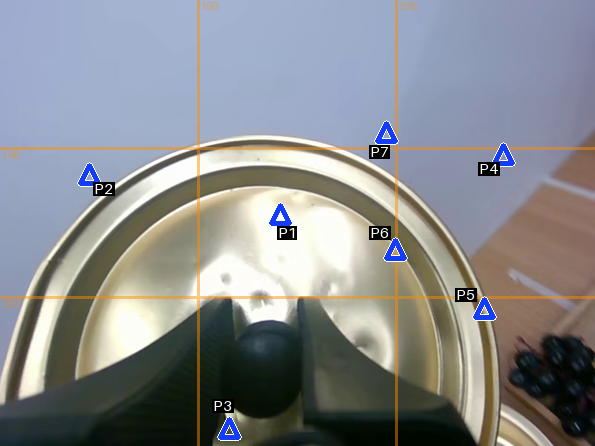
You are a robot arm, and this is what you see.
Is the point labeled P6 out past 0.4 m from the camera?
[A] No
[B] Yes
A
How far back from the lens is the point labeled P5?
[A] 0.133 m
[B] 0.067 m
A
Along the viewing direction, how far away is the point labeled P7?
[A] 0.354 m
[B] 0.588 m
A
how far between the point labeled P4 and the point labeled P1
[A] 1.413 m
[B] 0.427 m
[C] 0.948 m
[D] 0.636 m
B
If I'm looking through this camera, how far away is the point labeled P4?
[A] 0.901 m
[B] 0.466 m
B
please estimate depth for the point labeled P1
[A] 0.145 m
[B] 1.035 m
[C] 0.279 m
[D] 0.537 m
A
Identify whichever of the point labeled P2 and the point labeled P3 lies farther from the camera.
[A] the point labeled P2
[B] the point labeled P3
A
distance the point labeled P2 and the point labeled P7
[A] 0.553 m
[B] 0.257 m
B
